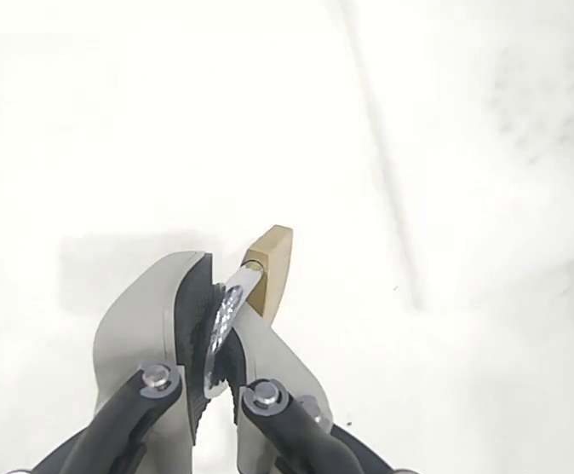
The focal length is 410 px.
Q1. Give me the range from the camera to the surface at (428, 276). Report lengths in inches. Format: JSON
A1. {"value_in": 8.6}

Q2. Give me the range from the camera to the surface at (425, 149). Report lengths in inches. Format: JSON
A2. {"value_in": 8.6}

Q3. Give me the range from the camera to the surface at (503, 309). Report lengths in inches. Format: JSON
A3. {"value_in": 9.3}

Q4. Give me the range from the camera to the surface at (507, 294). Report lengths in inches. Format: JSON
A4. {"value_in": 9.3}

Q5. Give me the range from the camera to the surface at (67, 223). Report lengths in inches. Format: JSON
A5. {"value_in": 6.4}

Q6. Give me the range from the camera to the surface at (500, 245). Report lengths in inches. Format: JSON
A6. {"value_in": 9.2}

